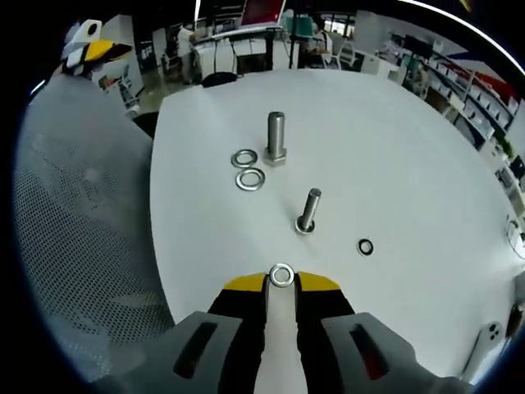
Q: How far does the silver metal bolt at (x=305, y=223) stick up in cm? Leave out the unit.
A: 5.7
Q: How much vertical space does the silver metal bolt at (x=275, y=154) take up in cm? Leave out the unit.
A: 6.8
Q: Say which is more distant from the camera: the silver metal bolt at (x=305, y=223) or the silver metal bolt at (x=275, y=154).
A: silver metal bolt at (x=275, y=154)
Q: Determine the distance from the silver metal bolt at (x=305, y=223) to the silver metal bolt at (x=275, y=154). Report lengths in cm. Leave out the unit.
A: 9.8
